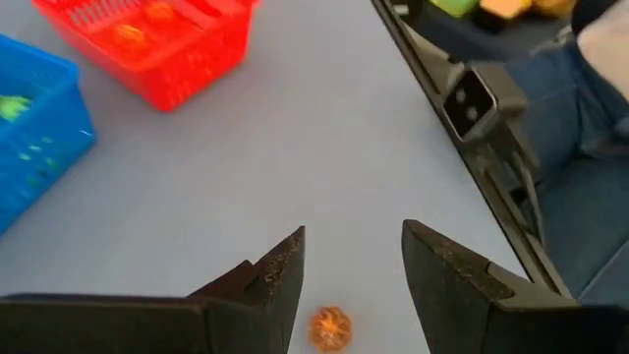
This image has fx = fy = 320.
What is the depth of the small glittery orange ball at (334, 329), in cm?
17.2
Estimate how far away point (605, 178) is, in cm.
43.5
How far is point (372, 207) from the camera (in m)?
0.222
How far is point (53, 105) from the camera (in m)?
0.175
